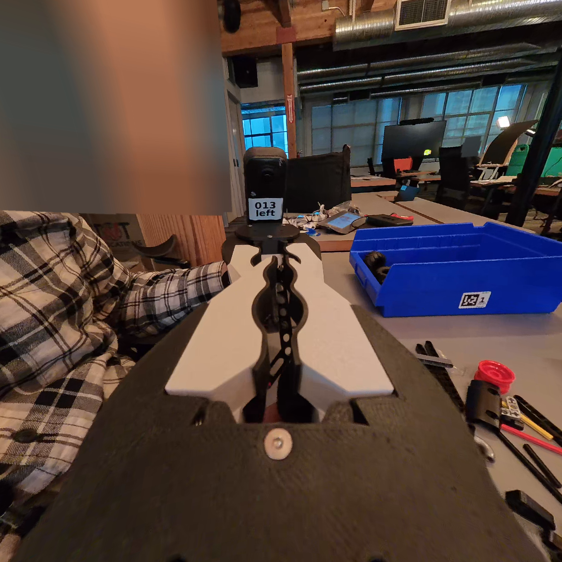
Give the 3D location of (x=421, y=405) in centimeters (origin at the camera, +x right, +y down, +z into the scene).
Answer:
(3.6, 3.2, 6.1)

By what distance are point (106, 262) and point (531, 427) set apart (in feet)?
1.66

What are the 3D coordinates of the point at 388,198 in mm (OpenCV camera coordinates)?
(668, -511, 1469)

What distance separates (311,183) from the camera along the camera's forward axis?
1077 millimetres

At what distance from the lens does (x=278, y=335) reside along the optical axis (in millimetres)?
358

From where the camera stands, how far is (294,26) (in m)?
3.86

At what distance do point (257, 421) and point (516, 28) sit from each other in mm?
7021

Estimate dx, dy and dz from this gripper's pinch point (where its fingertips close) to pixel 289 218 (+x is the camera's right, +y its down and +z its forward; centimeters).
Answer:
(3.1, -22.5, 75.6)

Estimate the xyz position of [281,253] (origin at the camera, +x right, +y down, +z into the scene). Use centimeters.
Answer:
(0.0, -3.0, 25.5)

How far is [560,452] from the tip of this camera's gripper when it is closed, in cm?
29.3

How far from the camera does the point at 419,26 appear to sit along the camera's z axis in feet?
10.61

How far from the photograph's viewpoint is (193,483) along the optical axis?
0.144ft

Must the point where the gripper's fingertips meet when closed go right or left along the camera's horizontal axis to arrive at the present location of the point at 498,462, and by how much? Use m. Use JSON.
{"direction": "right", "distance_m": 0.186}

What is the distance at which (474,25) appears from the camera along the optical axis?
10.943 ft

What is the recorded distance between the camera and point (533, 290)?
0.35 metres

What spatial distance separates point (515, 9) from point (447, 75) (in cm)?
186.7

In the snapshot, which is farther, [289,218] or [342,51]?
[342,51]

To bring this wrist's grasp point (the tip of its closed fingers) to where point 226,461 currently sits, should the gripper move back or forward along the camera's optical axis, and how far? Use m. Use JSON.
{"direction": "back", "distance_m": 0.106}

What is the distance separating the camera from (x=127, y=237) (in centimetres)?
283.8

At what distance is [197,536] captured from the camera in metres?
0.04

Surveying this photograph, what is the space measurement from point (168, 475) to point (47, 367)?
0.22 metres

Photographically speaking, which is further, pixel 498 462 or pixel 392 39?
pixel 392 39

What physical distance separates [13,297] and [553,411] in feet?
1.58

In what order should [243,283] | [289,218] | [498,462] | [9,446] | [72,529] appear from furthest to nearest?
1. [289,218]
2. [498,462]
3. [9,446]
4. [243,283]
5. [72,529]

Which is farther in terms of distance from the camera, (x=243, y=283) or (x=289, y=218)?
(x=289, y=218)

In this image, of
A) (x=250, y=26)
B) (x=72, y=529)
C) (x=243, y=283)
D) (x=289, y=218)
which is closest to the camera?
(x=72, y=529)

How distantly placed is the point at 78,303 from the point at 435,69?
23.430 ft
